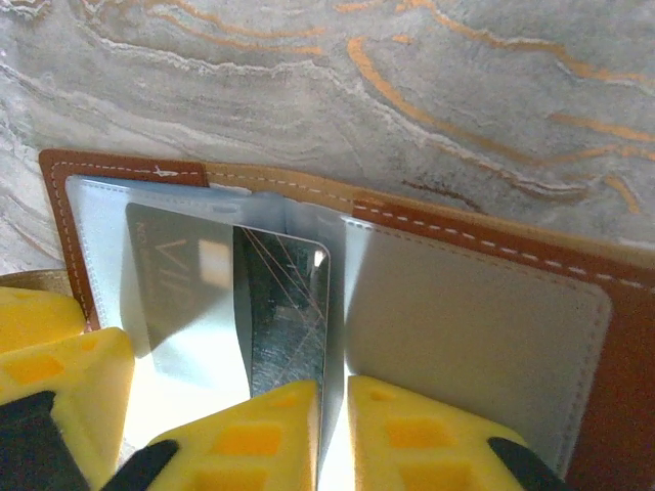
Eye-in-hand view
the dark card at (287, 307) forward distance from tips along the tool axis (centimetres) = 0.6
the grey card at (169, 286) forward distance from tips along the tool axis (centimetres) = 1.7
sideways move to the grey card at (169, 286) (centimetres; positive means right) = -4.1
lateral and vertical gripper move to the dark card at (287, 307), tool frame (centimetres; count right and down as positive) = [-1.0, -2.1]
